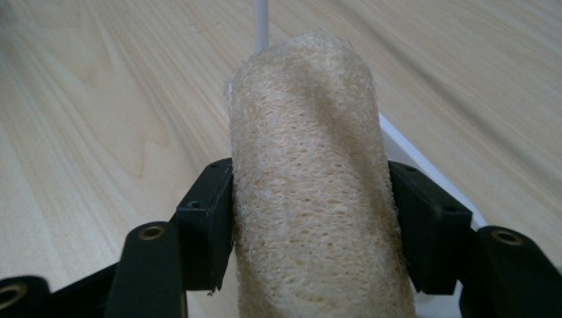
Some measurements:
Which one is closer up, the surface at x=402, y=47 or the surface at x=489, y=199? Answer: the surface at x=489, y=199
What's the z-distance of the surface at x=423, y=73 from the camera? Answer: ~19.6 cm
Estimate how far the surface at x=503, y=130 lies from the surface at x=402, y=47 in the physical scene. Answer: ~8.6 cm
distance camera the surface at x=516, y=143 Answer: ~17.4 cm
The surface at x=503, y=130 is how far from the camera? Answer: ~17.7 cm
Estimate the camera's range to the surface at x=142, y=76. Answer: ~18.7 cm
